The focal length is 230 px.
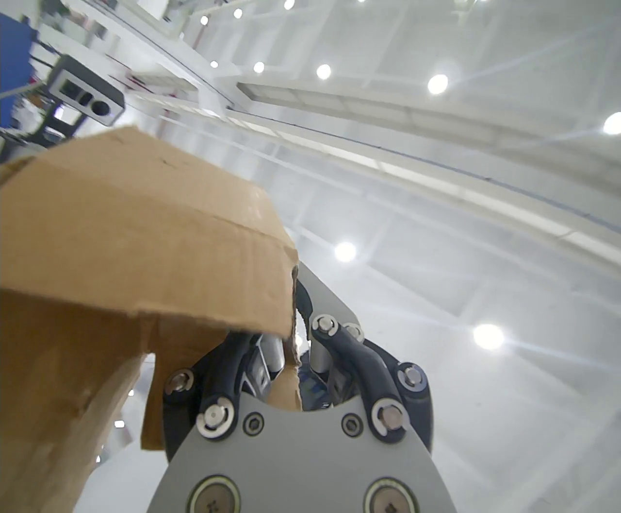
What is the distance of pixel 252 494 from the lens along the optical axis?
0.149 ft

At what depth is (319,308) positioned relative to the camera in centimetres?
9.8

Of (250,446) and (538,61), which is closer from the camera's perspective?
(250,446)

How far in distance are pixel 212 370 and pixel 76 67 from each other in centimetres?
31.4

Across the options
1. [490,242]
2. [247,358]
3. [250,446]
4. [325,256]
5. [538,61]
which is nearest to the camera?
[250,446]

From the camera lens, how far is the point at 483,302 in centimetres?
455.9

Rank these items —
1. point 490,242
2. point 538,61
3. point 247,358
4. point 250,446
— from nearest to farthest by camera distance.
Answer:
1. point 250,446
2. point 247,358
3. point 538,61
4. point 490,242

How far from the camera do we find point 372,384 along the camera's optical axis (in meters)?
0.066

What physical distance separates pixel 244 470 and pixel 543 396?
627.3cm

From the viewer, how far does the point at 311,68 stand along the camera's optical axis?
485.9 cm

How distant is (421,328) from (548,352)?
7.293 ft

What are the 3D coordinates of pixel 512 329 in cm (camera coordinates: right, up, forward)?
(404.8, -127.5, 424.3)

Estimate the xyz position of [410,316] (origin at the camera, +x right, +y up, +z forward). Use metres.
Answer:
(2.472, -1.230, 5.272)

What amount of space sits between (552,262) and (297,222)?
5.582 meters

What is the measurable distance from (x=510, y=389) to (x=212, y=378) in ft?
20.213

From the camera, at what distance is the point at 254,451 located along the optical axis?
0.171 ft

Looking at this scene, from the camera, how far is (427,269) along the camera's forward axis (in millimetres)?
5195

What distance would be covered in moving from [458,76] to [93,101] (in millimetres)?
4974

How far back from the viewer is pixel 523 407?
3.952 meters

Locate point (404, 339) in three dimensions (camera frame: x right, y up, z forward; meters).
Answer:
(2.342, -1.757, 5.245)

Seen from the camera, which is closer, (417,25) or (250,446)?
(250,446)

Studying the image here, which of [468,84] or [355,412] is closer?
[355,412]

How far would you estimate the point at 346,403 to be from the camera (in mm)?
63
